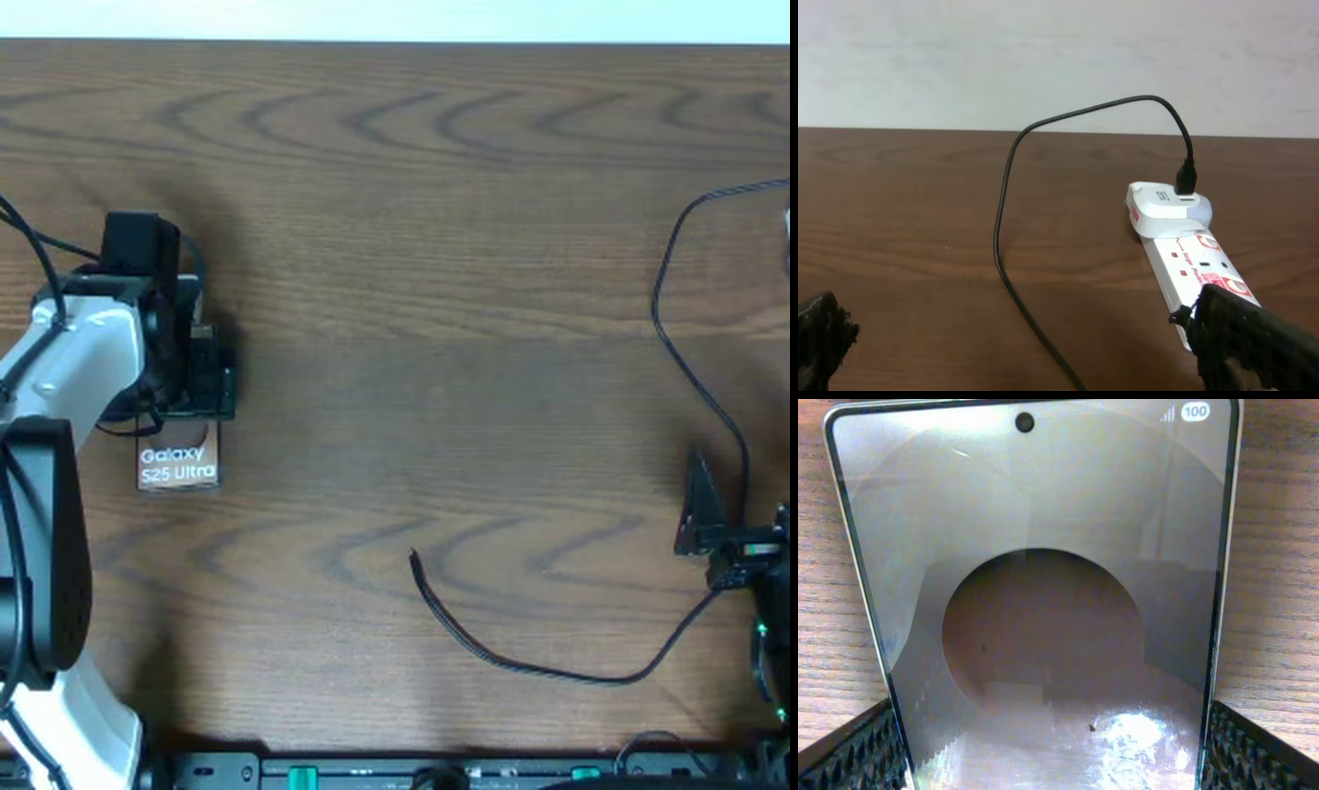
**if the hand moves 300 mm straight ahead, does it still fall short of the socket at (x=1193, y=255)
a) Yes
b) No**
b

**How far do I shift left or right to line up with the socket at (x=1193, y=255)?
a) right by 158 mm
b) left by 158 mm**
a

